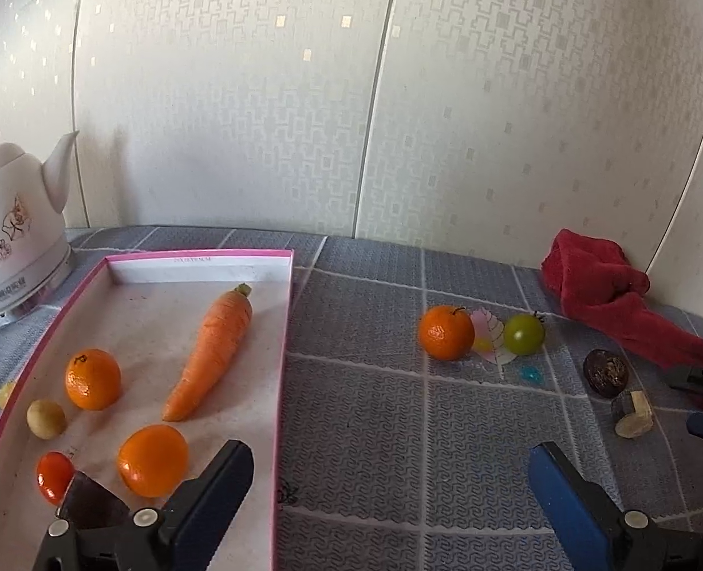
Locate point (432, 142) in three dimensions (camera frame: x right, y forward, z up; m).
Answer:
(0.076, 0.325, 0.145)

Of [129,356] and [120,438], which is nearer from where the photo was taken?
[120,438]

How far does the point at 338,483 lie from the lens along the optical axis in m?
0.16

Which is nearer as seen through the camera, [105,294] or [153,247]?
[105,294]

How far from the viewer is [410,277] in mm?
326

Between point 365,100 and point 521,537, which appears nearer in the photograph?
point 521,537

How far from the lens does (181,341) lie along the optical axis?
0.23 meters

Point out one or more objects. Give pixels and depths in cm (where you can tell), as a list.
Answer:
- grey checked cloth (421, 429): 18.9 cm
- cut tan chunk (634, 413): 17.1 cm
- pink-rimmed white tray (123, 270): 27.7 cm
- carrot (212, 353): 19.8 cm
- green tomato (525, 334): 23.7 cm
- white flowered kettle (4, 229)

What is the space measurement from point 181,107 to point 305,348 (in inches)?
11.86

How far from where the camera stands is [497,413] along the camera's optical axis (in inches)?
7.90

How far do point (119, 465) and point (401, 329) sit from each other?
0.692ft

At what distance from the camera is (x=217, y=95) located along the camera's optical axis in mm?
313

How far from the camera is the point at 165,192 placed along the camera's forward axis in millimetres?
376

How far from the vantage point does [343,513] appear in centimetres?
14.4

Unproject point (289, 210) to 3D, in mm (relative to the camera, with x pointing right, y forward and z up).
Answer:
(-69, 381, 84)

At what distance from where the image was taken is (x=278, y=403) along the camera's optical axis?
16.3 cm

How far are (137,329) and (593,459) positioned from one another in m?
0.34

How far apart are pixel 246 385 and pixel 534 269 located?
335mm
